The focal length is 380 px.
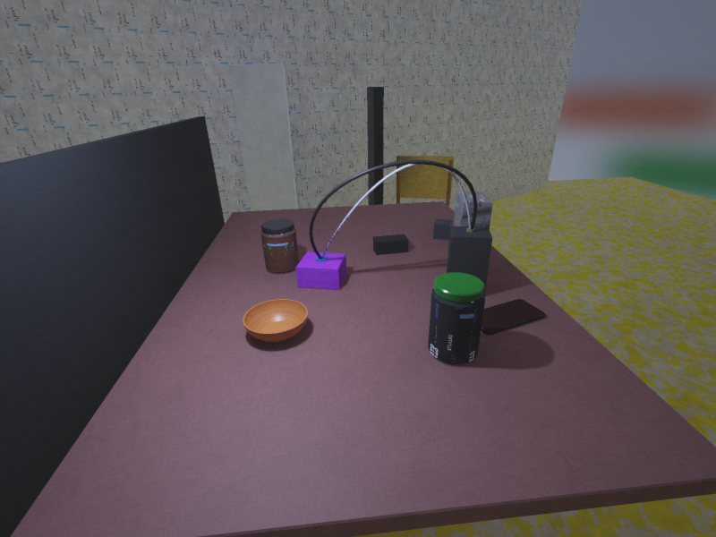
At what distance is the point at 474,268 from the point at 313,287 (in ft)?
1.176

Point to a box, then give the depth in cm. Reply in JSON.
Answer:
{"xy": [390, 244], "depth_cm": 102.9}

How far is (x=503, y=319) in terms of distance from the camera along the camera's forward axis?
72.2 centimetres

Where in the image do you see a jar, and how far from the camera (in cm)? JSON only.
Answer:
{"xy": [456, 317], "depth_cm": 57.8}

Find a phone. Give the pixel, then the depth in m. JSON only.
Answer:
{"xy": [509, 316], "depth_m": 0.733}

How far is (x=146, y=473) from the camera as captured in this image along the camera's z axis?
45.8 cm

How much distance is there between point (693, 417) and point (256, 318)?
194.7 centimetres

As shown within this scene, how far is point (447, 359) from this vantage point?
0.616 meters

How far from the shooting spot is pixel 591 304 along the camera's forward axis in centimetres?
246.8

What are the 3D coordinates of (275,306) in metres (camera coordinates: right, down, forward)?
(-0.165, 0.076, 0.753)

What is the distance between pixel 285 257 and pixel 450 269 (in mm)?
394

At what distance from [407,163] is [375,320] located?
0.997 feet

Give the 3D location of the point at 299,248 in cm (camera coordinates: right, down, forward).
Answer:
(-17.0, -5.8, 109.3)

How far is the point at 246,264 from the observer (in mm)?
1001

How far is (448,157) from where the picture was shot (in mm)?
2758

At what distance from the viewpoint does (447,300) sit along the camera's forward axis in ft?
1.899

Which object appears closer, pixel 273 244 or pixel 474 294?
pixel 474 294

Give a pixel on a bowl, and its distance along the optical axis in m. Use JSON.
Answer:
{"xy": [276, 319], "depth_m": 0.745}

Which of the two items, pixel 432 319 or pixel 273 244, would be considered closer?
pixel 432 319

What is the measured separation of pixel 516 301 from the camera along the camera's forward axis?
783 millimetres

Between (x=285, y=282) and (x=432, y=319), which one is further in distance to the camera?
(x=285, y=282)
